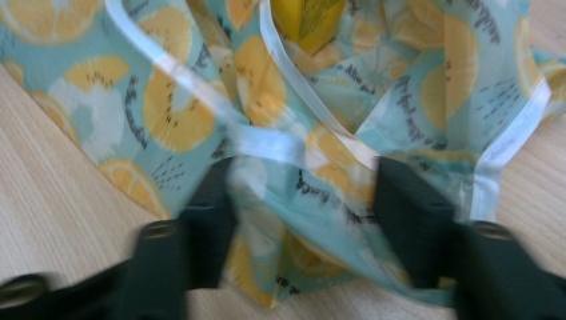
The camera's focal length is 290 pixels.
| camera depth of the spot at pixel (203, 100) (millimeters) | 110 |
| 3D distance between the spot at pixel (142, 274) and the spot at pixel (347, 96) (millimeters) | 131 |
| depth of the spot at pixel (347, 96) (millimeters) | 156 |
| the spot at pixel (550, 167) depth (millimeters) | 155 |
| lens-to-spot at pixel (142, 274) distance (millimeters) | 53 |
